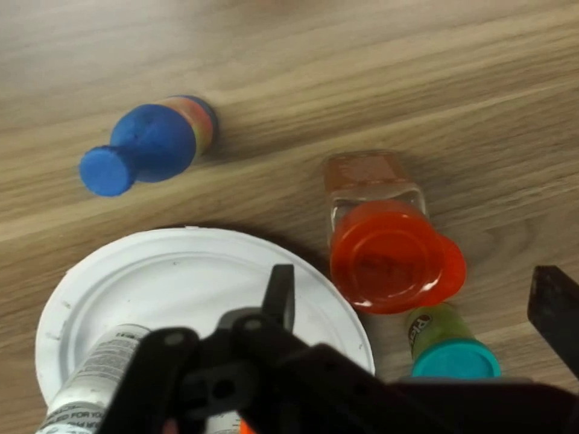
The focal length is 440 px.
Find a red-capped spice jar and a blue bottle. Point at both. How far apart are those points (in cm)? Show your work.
Red-capped spice jar: pixel (386, 259), depth ≈ 16.6 cm
Blue bottle: pixel (151, 141), depth ≈ 17.2 cm
Offset in the image plane ≈ 10.1 cm
Depth offset = 17.2 − 16.6 = 0.6 cm
Straight-line distance = √(offset in the image plane² + depth offset²) = √(10.1² + 0.6²) = 10.1 cm
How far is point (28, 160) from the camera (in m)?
0.255
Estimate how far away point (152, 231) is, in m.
0.252
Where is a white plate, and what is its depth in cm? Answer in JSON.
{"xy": [202, 259], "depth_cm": 27.4}
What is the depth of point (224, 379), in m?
0.112
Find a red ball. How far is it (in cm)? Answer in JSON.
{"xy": [453, 271], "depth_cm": 24.2}
